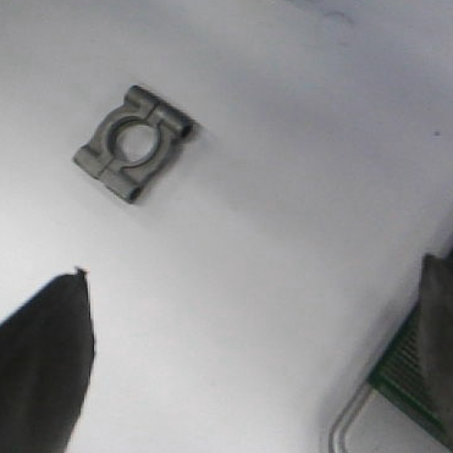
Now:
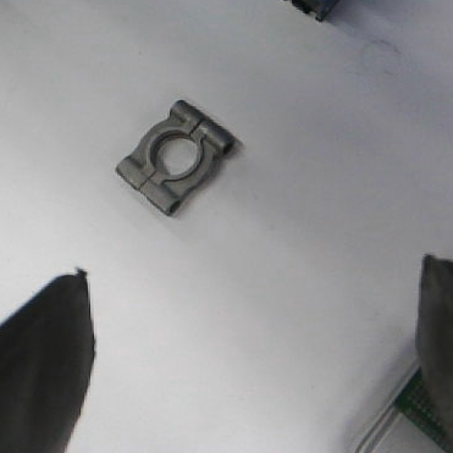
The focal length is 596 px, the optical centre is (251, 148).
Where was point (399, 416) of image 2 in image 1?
[374, 394]
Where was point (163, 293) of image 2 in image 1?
[127, 285]
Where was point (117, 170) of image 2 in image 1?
[75, 160]
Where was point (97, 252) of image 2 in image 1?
[61, 244]
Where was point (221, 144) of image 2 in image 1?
[179, 127]
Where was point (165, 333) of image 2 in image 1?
[131, 326]
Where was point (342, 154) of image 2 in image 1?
[302, 131]
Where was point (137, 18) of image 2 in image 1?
[87, 7]
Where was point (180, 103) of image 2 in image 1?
[134, 88]
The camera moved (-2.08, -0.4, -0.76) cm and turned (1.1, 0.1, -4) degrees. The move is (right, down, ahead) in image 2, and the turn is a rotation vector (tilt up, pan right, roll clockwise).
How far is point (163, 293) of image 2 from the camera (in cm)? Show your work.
Same point in image 1: (127, 285)
Lens distortion: small
Without the rotation = (127, 285) rotated by (-1.1, -0.1, 4) degrees = (116, 288)
Parallax in x = 116 - 163 = -47 px
Pixels from centre = 116 - 251 = -135 px
Depth = (focal length * move right - pixels from centre * move ahead) / parallax = (596 * (-2.08) - (-135) * (-0.76)) / (-47) = (-1239.68 - 102.6) / (-47) = -1342.28 / (-47) = 28.6 cm
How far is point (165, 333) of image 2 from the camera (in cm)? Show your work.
Same point in image 1: (131, 326)
Lens distortion: small
Without the rotation = (131, 326) rotated by (-1.1, -0.1, 4) degrees = (117, 330)
Parallax in x = 117 - 165 = -48 px
Pixels from centre = 117 - 251 = -134 px
Depth = (focal length * move right - pixels from centre * move ahead) / parallax = (596 * (-2.08) - (-134) * (-0.76)) / (-48) = (-1239.68 - 101.84) / (-48) = -1341.52 / (-48) = 27.9 cm
